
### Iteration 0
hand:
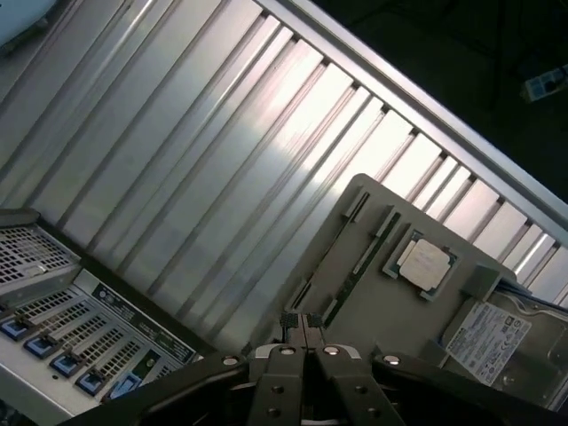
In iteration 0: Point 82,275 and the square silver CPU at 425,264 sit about 13.6 in from each other.

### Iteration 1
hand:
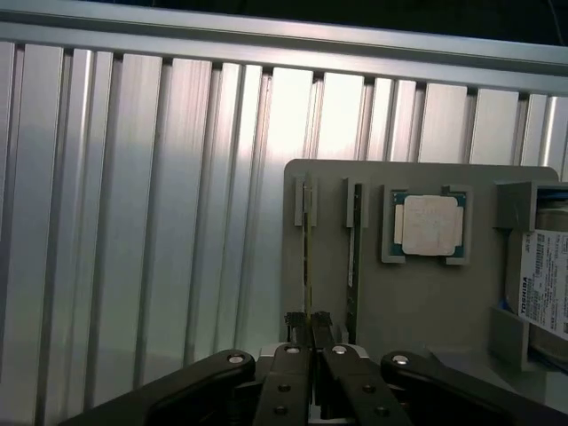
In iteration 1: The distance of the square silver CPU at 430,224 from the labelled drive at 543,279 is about 2.9 in.
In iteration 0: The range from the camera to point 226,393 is 3.7 in.
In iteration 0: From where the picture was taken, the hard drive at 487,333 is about 12.1 in away.
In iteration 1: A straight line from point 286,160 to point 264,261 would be 3.2 in long.
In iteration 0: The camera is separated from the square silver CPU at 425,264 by 13.9 in.
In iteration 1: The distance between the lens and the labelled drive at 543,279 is 8.5 in.
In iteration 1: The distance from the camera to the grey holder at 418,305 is 10.3 in.
